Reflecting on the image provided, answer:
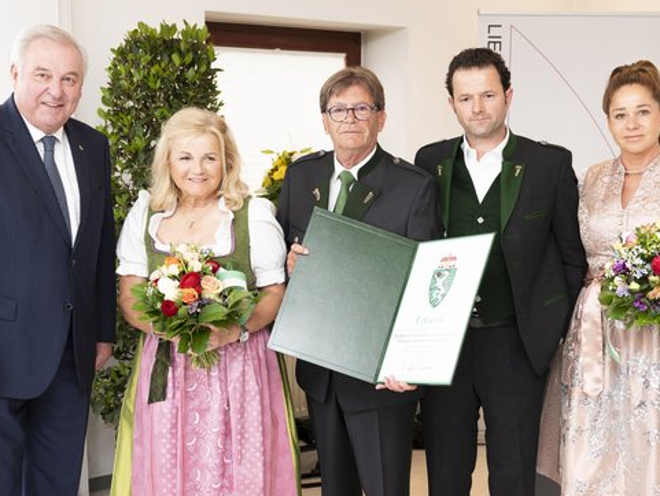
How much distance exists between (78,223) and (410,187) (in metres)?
1.05

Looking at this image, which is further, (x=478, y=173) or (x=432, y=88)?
(x=432, y=88)

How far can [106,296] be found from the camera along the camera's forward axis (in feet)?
9.52

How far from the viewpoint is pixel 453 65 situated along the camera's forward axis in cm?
284

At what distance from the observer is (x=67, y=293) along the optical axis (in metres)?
2.63

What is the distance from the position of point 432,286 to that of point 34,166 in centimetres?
125

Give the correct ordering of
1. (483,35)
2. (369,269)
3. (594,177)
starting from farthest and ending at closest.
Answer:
(483,35)
(594,177)
(369,269)

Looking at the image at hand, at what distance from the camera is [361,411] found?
2.65 m

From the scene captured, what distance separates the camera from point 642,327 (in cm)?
275

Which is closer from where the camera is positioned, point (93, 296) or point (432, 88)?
point (93, 296)

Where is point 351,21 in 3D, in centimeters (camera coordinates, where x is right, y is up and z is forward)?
(13, 130, 489)

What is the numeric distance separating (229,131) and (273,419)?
3.18ft

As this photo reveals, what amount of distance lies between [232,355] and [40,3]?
1993 millimetres

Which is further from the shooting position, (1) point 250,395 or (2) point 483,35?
(2) point 483,35

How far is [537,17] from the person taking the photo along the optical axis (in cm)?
486

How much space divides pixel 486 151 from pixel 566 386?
0.85 metres

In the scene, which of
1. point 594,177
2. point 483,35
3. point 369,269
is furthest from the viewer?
point 483,35

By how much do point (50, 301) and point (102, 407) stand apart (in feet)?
4.41

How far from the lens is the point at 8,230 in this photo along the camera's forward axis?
2533 mm

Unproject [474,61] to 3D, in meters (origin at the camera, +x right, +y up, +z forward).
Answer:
(0.47, 0.61, 2.76)

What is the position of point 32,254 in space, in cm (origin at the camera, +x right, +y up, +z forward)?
(-89, -2, 256)

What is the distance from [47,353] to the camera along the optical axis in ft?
8.53

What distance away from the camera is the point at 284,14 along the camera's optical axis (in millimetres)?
4650
